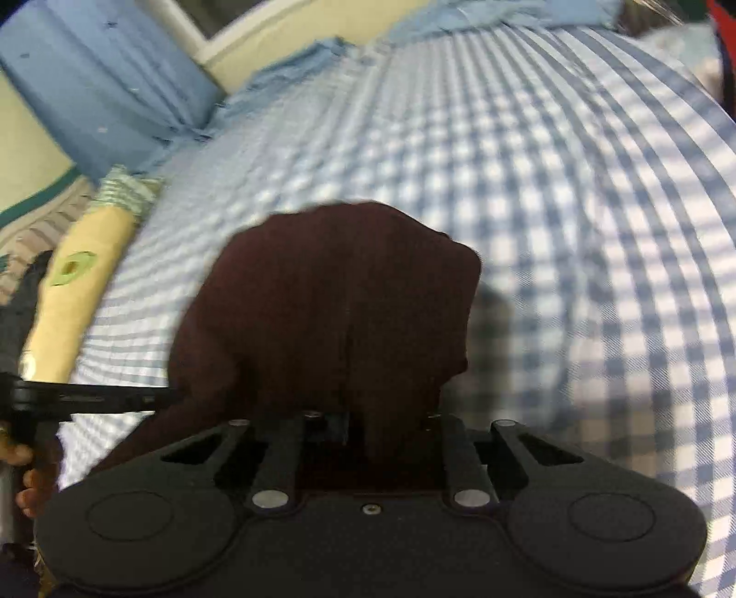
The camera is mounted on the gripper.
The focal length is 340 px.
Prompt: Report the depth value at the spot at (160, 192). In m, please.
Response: 0.872 metres.

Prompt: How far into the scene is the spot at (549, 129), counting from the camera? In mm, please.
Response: 289 millimetres.

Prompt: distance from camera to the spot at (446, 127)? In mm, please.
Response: 361 millimetres.

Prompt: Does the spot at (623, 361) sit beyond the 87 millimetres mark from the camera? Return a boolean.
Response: True

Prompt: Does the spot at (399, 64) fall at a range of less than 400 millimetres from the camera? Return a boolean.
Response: False

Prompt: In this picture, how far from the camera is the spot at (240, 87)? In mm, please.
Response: 914 millimetres.

